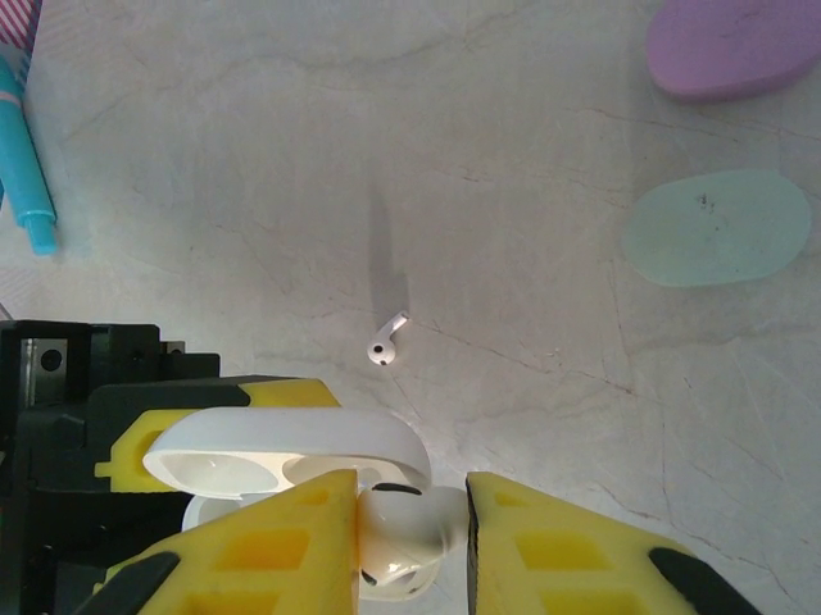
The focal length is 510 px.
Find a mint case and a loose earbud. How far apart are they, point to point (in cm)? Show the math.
Mint case: at (716, 229), depth ≈ 17.9 cm
Loose earbud: at (385, 344), depth ≈ 26.9 cm
Gap across the image ≈ 13.1 cm
Depth gap = 26.9 − 17.9 = 9.0 cm
Total distance = √(gap across the image² + depth gap²) = √(13.1² + 9.0²) = 15.9 cm
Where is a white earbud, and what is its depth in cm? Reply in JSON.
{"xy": [395, 545], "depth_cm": 7.8}
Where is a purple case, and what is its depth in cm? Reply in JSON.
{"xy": [738, 45], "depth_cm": 17.5}
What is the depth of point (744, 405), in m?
0.198
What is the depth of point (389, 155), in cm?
28.3
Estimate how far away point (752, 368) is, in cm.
19.6
